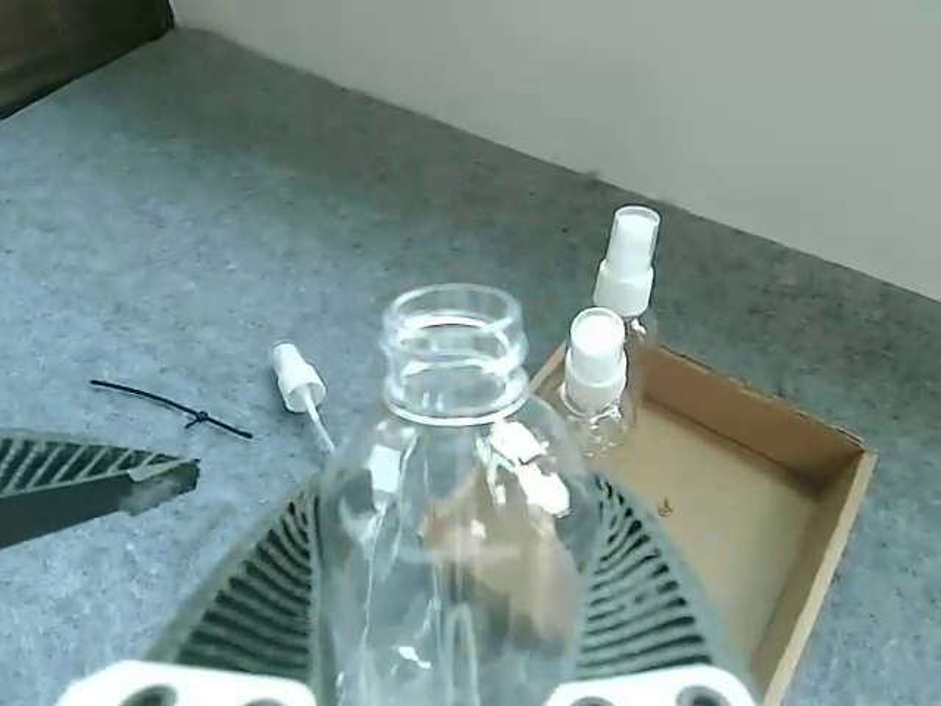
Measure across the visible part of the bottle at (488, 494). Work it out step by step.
Real span ~ 4.4 cm
Edge pixels: (319, 494), (596, 494)
Apparent span = 596 - 319 = 277 px
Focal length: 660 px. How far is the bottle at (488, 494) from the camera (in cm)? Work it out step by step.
Depth = focal length * real span / apparent span = 660 * 4.4 / 277 = 10.5 cm
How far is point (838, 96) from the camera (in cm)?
37.9
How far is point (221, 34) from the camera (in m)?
0.639
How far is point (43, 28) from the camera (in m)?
0.565
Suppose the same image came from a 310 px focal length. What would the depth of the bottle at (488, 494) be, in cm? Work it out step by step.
Depth = focal length * real span / apparent span = 310 * 4.4 / 277 = 4.9 cm
